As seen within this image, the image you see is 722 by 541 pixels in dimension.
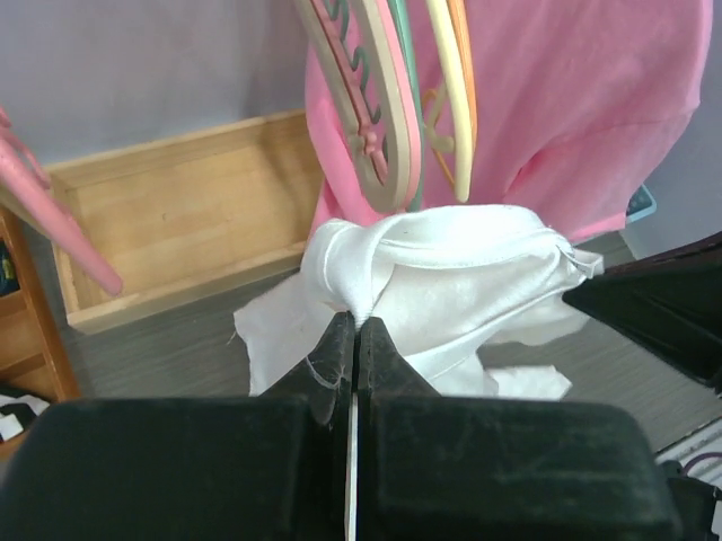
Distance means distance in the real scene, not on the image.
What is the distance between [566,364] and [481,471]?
719 mm

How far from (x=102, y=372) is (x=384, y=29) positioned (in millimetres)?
546

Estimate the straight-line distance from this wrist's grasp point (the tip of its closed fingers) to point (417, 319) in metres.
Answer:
0.037

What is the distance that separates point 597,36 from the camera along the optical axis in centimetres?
37.3

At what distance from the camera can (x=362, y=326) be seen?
0.425 ft

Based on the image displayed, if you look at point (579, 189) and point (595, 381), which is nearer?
point (579, 189)

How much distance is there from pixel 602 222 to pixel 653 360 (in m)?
0.327

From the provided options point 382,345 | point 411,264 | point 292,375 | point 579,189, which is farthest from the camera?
point 579,189

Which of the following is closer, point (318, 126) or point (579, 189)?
point (579, 189)

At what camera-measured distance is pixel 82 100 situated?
0.592m

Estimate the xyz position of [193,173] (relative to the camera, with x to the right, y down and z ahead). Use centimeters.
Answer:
(-25.9, -15.4, 68.0)

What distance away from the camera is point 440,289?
181mm

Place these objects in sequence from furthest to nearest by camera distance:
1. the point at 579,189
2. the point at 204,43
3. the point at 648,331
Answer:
the point at 204,43 > the point at 579,189 > the point at 648,331

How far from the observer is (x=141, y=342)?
586mm

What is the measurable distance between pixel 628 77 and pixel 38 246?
2.393ft

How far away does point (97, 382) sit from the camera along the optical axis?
0.560 metres

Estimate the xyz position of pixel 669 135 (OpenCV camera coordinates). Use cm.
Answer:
(27.8, -12.3, 39.5)

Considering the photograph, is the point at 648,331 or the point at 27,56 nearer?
the point at 648,331

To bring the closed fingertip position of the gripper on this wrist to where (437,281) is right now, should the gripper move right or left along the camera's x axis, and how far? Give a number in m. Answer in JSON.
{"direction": "right", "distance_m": 0.033}

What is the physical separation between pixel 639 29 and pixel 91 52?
1.941 ft

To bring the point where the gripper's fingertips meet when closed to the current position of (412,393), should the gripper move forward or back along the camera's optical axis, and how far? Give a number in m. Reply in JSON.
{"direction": "back", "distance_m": 0.067}

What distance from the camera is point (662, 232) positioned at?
2.473 ft

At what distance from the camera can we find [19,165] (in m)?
0.200

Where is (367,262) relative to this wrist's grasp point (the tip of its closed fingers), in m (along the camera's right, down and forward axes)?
(0.004, -0.021, 0.004)

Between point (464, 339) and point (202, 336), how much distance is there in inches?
19.68

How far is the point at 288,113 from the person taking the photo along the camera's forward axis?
0.699 metres

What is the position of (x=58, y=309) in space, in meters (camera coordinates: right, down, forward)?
(-0.404, 0.049, 0.583)
